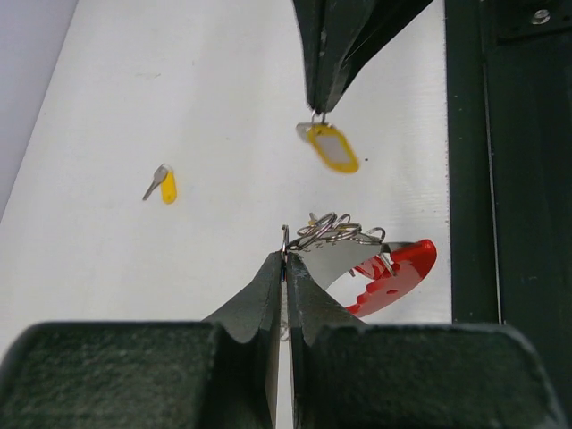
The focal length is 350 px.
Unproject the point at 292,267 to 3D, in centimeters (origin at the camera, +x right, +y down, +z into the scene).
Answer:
(0.2, 1.7, 12.4)

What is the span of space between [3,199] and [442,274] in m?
0.69

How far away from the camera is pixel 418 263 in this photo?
6.85 inches

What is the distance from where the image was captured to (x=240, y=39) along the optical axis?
49.6cm

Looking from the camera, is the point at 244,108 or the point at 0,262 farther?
the point at 0,262

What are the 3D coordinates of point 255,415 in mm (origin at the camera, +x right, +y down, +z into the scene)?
(-6, 34, 61)

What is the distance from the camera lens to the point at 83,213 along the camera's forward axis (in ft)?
1.69

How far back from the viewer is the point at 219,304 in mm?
383

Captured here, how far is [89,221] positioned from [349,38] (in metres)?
0.49

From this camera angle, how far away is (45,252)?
52.3 centimetres

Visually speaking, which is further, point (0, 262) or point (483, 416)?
point (0, 262)

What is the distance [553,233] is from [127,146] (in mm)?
531

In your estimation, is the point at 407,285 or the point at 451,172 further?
the point at 451,172

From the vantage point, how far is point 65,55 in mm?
675

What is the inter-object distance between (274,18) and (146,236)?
345mm

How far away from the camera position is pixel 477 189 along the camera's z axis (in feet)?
1.04

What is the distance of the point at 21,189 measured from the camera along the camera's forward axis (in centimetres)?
59.7

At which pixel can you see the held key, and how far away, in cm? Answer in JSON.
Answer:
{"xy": [332, 148], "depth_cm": 19.2}
